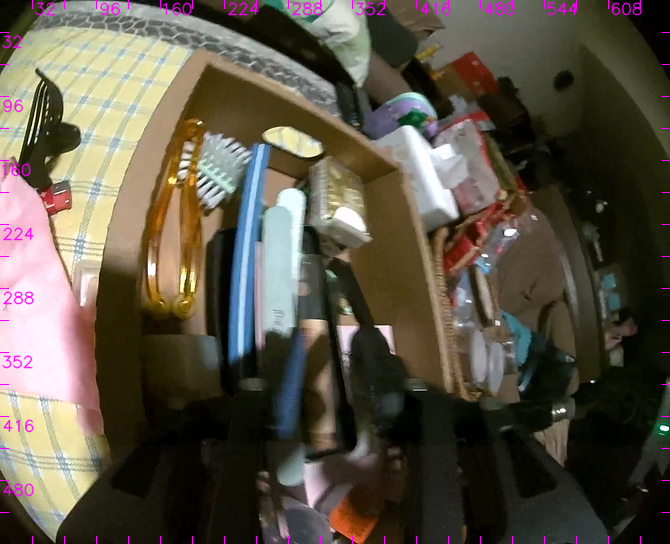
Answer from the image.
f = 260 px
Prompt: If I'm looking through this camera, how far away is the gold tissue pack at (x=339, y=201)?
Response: Close to 217 millimetres.

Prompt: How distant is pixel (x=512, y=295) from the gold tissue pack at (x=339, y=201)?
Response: roughly 1518 millimetres

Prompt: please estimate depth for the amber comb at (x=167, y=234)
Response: The camera is 149 millimetres from the amber comb at (x=167, y=234).

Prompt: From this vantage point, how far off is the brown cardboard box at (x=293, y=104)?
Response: Looks like 166 millimetres.

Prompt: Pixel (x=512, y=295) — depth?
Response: Looks like 1276 millimetres.

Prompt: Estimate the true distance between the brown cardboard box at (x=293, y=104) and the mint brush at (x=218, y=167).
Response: 74 millimetres or so.

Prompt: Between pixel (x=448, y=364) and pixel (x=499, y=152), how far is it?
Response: Best guess: 450 millimetres.

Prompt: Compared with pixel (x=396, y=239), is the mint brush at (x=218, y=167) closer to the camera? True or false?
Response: true

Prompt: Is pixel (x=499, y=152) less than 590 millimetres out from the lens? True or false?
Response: true

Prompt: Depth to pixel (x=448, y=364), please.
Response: Depth: 203 millimetres.

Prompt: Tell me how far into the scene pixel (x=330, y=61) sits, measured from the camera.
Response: 691 millimetres or so.

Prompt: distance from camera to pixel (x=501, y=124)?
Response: 1585 millimetres.

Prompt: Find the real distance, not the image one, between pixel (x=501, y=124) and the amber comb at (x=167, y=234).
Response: It comes to 2419 millimetres.

